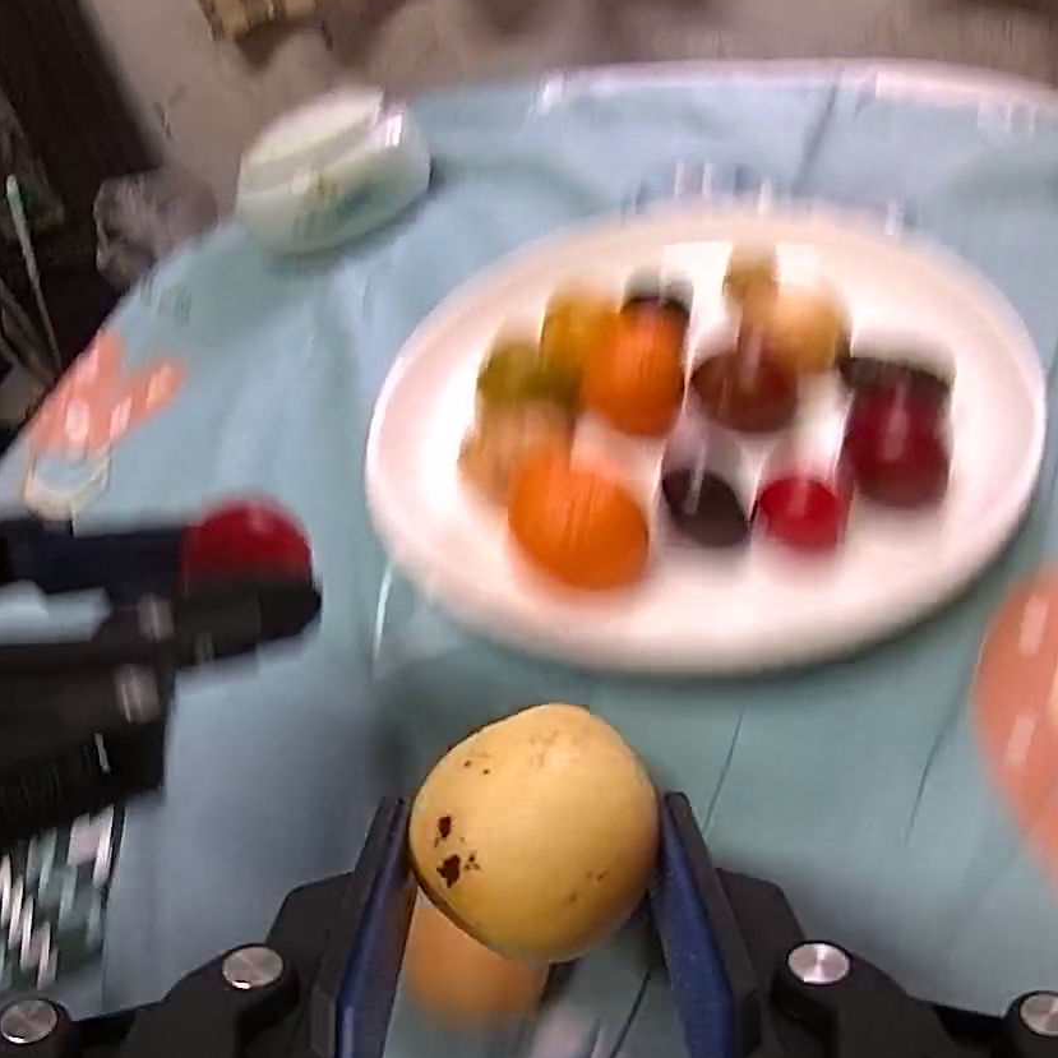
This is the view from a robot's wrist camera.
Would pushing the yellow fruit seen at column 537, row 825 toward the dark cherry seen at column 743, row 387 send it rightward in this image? yes
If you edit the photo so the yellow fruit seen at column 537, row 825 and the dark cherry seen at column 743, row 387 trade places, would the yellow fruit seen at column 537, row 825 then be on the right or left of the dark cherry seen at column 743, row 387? right
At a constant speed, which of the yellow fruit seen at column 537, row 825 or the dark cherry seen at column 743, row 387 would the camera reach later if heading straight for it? the dark cherry
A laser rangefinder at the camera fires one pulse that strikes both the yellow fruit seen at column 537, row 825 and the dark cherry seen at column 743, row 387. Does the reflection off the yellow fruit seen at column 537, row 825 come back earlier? yes
